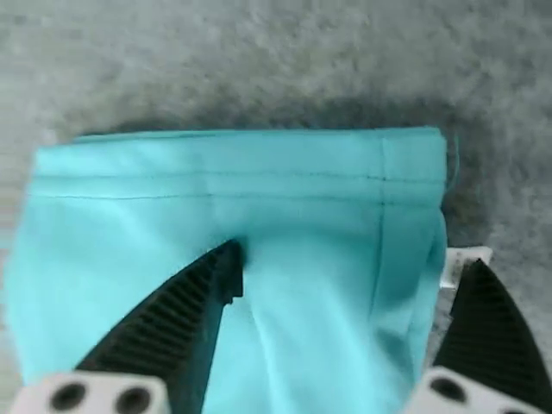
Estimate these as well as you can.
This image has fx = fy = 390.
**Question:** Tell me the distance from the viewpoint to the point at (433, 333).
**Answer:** I'd estimate 12.4 centimeters.

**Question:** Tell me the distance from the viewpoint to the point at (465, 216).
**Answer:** I'd estimate 11.7 centimeters.

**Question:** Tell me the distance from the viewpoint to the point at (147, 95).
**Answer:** I'd estimate 14.6 centimeters.

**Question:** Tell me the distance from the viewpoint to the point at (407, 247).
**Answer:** I'd estimate 11.4 centimeters.

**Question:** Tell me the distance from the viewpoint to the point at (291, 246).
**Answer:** I'd estimate 12.4 centimeters.

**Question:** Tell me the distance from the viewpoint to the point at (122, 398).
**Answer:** I'd estimate 7.2 centimeters.

